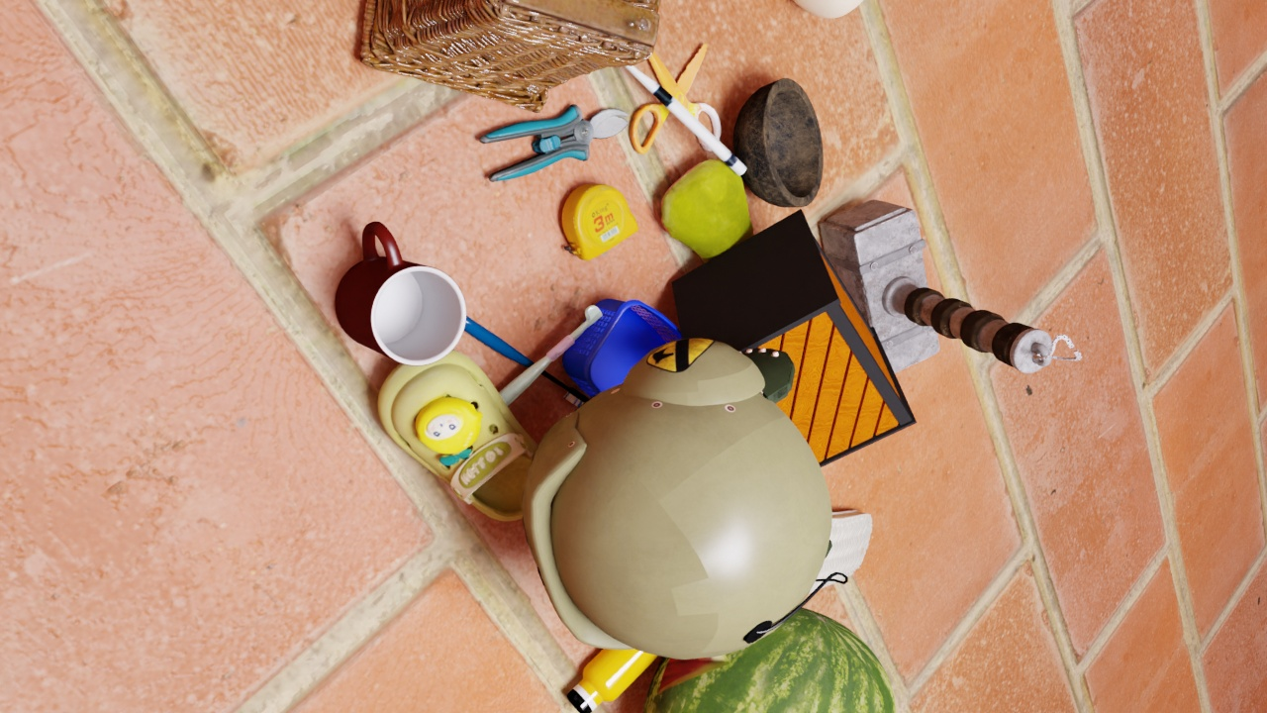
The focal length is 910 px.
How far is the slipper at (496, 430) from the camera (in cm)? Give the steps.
Edges: (379, 391), (522, 515)
Physical span across the view ~ 15.4 cm
Span in the image = sqrt((522 - 379)**2 + (515 - 391)**2) = 189 px
Distance = focal length * physical span / span in the image = 910 * 15.4 / 189 = 74.1 cm
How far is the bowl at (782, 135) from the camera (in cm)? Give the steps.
Edges: (781, 78), (780, 206)
Physical span across the view ~ 12.4 cm
Span in the image = sqrt((781 - 780)**2 + (206 - 78)**2) = 128 px
Distance = focal length * physical span / span in the image = 910 * 12.4 / 128 = 88.2 cm
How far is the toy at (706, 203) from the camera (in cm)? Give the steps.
Edges: (671, 236), (741, 177)
Physical span across the view ~ 8.7 cm
Span in the image = sqrt((741 - 671)**2 + (236 - 177)**2) = 92 px
Distance = focal length * physical span / span in the image = 910 * 8.7 / 92 = 86.1 cm
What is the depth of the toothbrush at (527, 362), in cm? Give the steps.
Edges: (465, 323), (584, 402)
Physical span across the view ~ 12.4 cm
Span in the image = sqrt((584 - 465)**2 + (402 - 323)**2) = 143 px
Distance = focal length * physical span / span in the image = 910 * 12.4 / 143 = 78.9 cm
